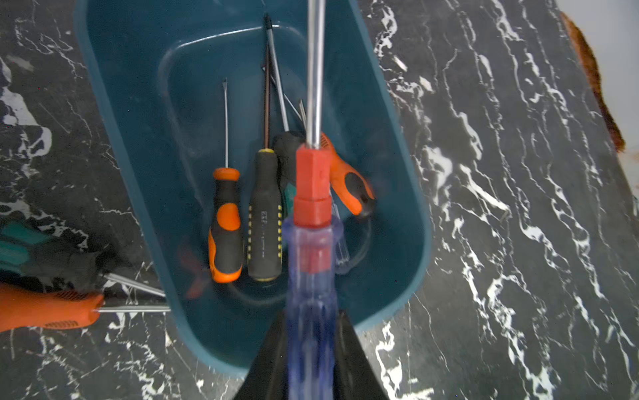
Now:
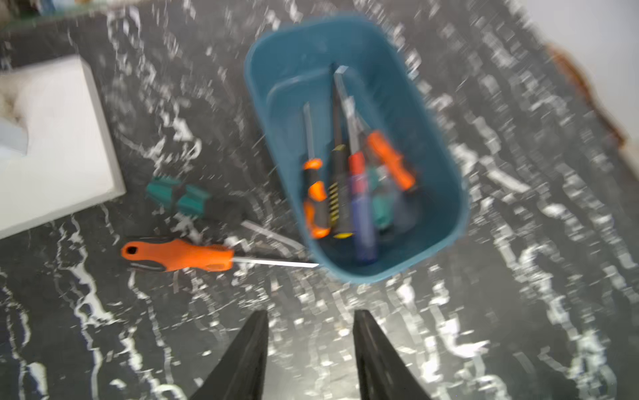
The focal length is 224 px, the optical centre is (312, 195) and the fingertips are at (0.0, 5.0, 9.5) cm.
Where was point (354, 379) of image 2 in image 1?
out of view
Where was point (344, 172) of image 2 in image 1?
[269, 187]
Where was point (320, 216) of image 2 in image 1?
[227, 254]
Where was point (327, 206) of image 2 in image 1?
[240, 238]
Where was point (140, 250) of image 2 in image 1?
out of view
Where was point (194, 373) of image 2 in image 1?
out of view
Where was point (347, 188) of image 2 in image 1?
[272, 211]
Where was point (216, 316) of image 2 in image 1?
[77, 385]
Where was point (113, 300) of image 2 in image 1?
out of view
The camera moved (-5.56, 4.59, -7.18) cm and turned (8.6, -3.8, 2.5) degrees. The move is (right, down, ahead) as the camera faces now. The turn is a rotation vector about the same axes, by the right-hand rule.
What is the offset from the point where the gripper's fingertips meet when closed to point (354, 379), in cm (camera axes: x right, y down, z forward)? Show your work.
Same point in image 1: out of view, so can't triangulate
Estimated depth: about 22.5 cm
Right of the camera: about 4.2 cm
Down from the camera: about 17.3 cm
From the fingertips = (right, down, depth) - fingertips = (4.2, 17.3, 22.5) - (0.0, 5.0, 9.5) = (4.2, 12.3, 13.0) cm
Between the fingers? no
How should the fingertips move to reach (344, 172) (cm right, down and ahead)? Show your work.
Same point in image 1: (269, 187)
Lens distortion: small
With the camera's turn undone = (269, 187) rotated by (-8.6, 3.8, -2.5) degrees = (284, 222)
Shift in x = 284 - 344 = -60 px
Pixels from centre = 284 - 312 = -28 px
Depth = (focal length * move right - pixels from centre * move ahead) / shift = (224 * (-5.56) - (-28) * (-7.18)) / (-60) = (-1245.44 - 201.04) / (-60) = -1446.48 / (-60) = 24.1 cm
Right of the camera = (x - centre x) * depth / focal length = (344 - 312) * 24.1 / 224 = 3.4 cm
Down from the camera = (y - centre y) * depth / focal length = (172 - 195) * 24.1 / 224 = -2.5 cm
From the fingertips = (right, down, depth) - fingertips = (3.4, -2.5, 24.1) - (0.0, 5.0, 9.5) = (3.4, -7.5, 14.6) cm
Between the fingers? no
